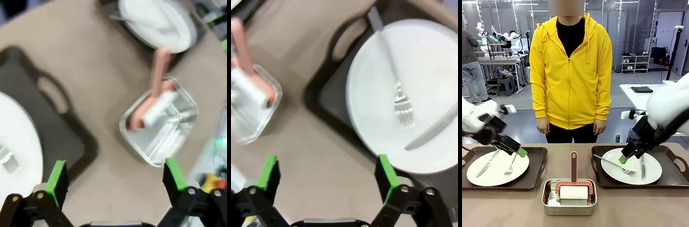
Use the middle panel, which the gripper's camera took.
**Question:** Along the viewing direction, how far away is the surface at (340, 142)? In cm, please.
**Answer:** I'd say 29.6 cm.

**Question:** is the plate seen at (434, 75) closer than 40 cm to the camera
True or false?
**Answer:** true

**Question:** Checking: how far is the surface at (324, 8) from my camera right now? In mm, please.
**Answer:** About 301 mm.

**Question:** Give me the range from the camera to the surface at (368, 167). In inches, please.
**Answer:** About 11.4 in from the camera.

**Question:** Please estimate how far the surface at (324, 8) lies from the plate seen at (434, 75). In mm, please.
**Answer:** Looks like 246 mm.

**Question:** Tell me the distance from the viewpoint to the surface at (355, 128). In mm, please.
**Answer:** 292 mm.

